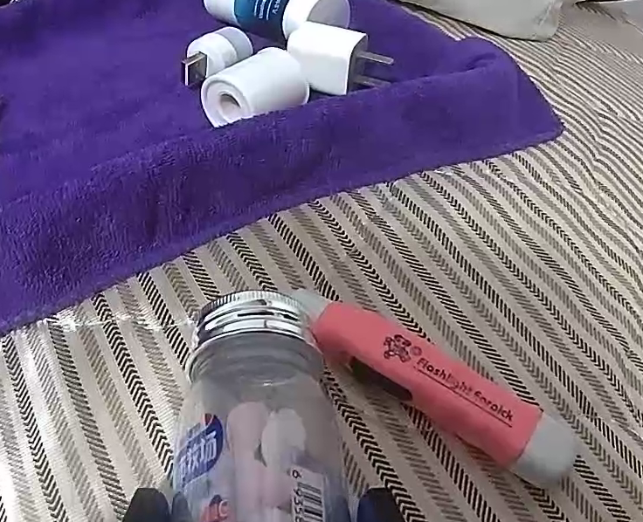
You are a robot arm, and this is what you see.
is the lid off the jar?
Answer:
no, it's on
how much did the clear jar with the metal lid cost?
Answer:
can't tell from the photo
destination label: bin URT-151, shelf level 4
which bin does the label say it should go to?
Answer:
bin URT-151
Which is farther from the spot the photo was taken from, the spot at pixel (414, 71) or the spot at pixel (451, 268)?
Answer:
When the spot at pixel (414, 71) and the spot at pixel (451, 268) are compared by camera distance, the farther is the spot at pixel (414, 71).
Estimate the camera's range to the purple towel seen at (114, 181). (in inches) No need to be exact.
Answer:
The purple towel seen at (114, 181) sits 5 in from the camera.
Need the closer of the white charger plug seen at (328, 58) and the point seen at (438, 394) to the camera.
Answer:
Comparing the white charger plug seen at (328, 58) and the point seen at (438, 394), the smaller distance from the camera belongs to the point seen at (438, 394).
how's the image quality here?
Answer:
it's a bit soft and grainy, but the main objects are still easy to make out.
